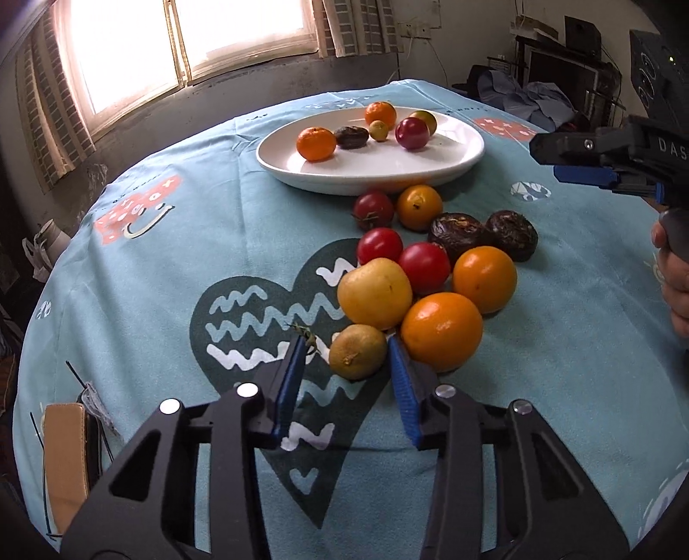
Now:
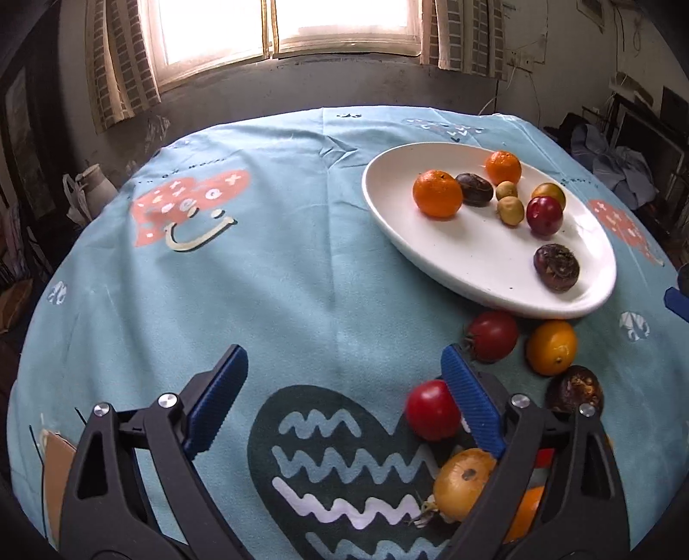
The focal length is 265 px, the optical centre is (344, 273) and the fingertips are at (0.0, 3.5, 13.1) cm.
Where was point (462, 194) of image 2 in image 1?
[335, 139]
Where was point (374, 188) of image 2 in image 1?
[268, 155]
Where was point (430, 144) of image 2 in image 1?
[314, 116]
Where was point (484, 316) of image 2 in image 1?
[359, 199]
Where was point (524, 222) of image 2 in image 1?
[399, 146]
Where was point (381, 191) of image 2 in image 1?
[275, 156]
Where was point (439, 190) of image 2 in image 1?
[312, 138]
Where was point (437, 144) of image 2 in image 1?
[320, 114]
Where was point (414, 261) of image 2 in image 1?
[300, 186]
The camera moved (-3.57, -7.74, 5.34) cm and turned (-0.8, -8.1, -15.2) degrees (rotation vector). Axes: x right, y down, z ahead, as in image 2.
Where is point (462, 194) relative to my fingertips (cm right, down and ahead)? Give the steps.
Match in image 1: (335, 139)
Lens distortion: too large to triangulate
Estimated depth ≈ 20.7 cm
Right of the camera ≈ 10.3 cm
Down from the camera ≈ -6.8 cm
From the fingertips = (right, down, depth) - fingertips = (10.3, -6.8, 20.7) - (0.0, 3.5, 13.1) = (10.3, -10.3, 7.6) cm
Would the fingertips close on that exact spot? no
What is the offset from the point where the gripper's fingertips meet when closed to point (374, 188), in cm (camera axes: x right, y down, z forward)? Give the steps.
Match in image 1: (268, 155)
Lens distortion: too large to triangulate
Estimated depth ≈ 21.6 cm
Right of the camera ≈ 2.6 cm
Down from the camera ≈ -7.2 cm
From the fingertips = (right, down, depth) - fingertips = (2.6, -7.2, 21.6) - (0.0, 3.5, 13.1) = (2.6, -10.7, 8.5) cm
Would the fingertips close on that exact spot? no
